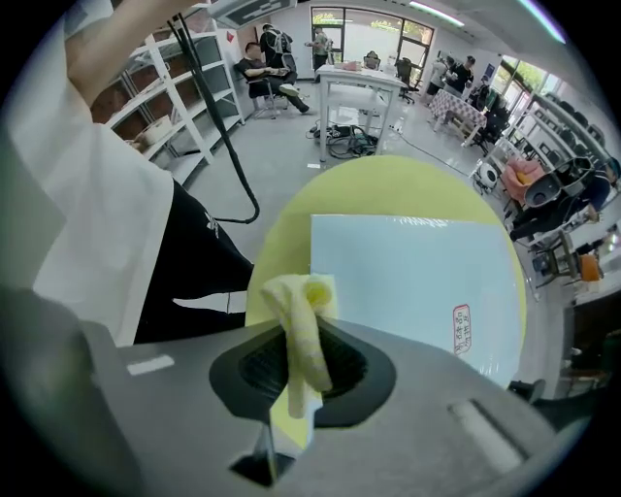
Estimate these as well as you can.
Q1. Locate any table and estimate the distance from the camera (millimetres).
A1. (x=388, y=184), 236 millimetres

Q2. In this picture, how far from the camera is the point at (x=364, y=294) in millimetres? Leave out the unit.
A2. 126

